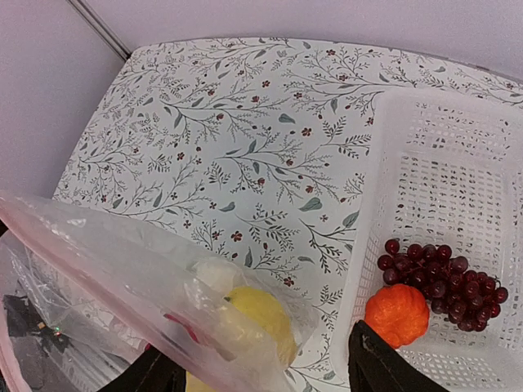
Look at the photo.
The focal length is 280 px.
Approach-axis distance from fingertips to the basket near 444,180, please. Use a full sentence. The gripper's remaining advance to be level with the basket near 444,180 is 25.9 centimetres.
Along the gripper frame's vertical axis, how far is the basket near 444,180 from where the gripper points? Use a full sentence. The up/down move of the end effector in its own frame that lines it up with the basket near 444,180 is 4.1 centimetres down.
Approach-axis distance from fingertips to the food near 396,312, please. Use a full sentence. The gripper's remaining advance to be level with the food near 396,312 is 11.5 centimetres.
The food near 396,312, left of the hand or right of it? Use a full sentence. To bring the tool in line with the food near 396,312, nudge it right.
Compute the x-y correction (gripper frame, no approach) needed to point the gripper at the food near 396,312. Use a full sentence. The alignment correction needed for the food near 396,312 in gripper coordinates is 14.2 centimetres right and 13.5 centimetres down.
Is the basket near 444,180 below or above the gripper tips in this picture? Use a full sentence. In the picture, the basket near 444,180 is above the gripper tips.
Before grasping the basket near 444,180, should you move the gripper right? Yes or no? Yes.
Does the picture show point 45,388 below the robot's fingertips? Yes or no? Yes.
